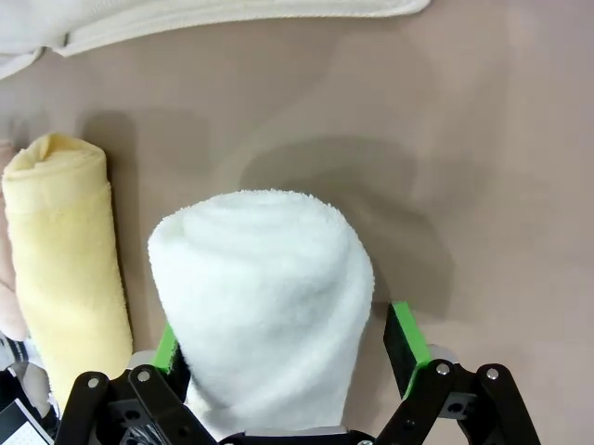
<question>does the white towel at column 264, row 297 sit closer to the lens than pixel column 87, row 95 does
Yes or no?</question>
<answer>Yes.</answer>
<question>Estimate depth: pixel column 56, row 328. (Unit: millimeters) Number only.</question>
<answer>184</answer>
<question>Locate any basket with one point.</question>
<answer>Not found.</answer>
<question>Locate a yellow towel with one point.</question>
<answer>column 65, row 251</answer>
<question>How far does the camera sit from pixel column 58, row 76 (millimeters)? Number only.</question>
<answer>213</answer>
